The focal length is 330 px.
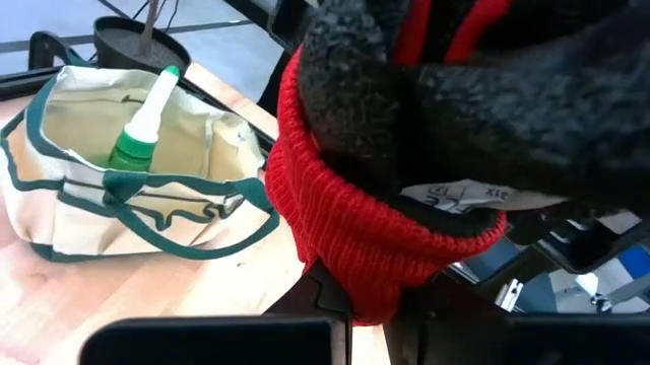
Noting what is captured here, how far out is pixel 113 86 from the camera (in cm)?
30.4

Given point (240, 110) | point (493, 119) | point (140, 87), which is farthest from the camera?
point (240, 110)

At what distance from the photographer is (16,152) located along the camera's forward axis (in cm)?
23.3

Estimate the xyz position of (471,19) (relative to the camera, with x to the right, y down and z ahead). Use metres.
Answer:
(0.027, -0.031, 0.061)

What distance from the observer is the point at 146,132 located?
0.950 feet

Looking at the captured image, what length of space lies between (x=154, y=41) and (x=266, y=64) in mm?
2821

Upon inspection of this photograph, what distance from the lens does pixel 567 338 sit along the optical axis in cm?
3.5

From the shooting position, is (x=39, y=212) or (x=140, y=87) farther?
(x=140, y=87)

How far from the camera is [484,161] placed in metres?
0.061

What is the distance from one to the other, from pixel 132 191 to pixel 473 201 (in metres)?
0.244

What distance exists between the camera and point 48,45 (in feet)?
1.463

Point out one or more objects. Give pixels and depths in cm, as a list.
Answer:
- green-and-white bottle [142, 128]: 28.5 cm
- red knit cuff [358, 289]: 7.8 cm

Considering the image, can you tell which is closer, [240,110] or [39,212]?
[39,212]

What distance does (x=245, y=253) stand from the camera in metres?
0.417

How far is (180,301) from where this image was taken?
0.331m

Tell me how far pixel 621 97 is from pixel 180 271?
0.381m

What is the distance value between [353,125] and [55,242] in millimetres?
322

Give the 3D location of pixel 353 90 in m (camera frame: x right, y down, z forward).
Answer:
(0.005, -0.019, 0.066)
